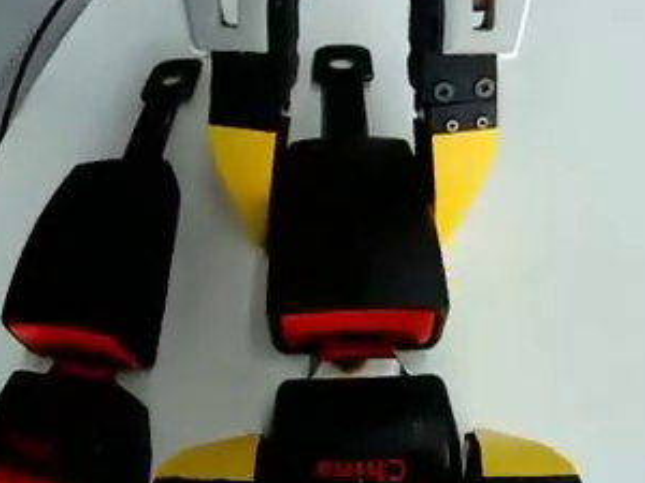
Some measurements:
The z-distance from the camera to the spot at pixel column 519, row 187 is 0.176m.
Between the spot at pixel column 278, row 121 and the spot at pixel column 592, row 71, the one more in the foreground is the spot at pixel column 278, row 121.
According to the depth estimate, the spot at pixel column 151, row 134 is 0.182m from the camera.
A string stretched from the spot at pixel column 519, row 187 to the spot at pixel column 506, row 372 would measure 0.080m.
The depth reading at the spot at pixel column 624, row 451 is 0.117m.
